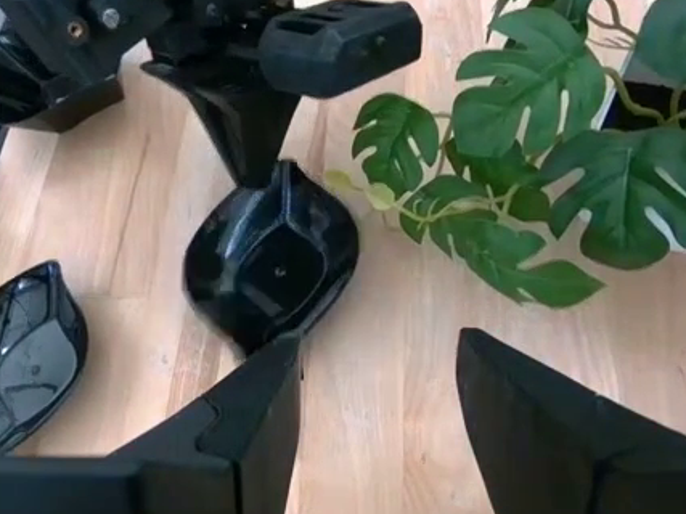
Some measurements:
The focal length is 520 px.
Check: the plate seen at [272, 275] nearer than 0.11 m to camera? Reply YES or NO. NO
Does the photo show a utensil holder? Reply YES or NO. NO
